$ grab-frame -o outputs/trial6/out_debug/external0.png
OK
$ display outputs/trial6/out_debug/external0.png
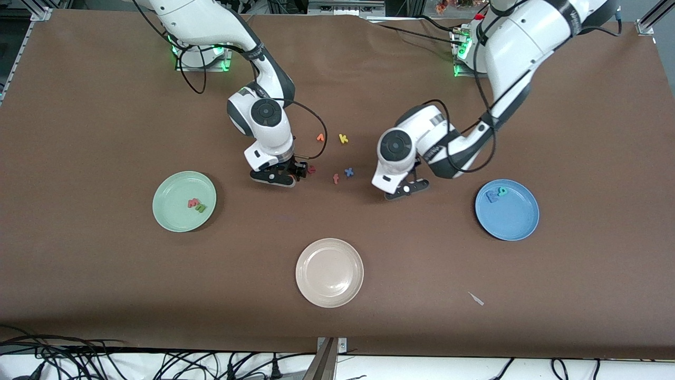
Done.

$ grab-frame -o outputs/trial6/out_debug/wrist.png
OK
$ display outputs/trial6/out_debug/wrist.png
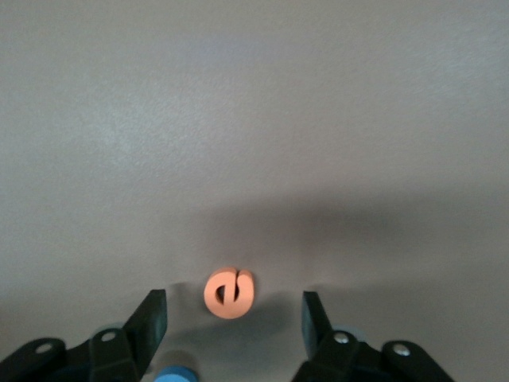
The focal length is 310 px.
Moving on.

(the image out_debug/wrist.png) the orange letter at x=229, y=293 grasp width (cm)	2.7
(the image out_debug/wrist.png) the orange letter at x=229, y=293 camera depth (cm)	16.1
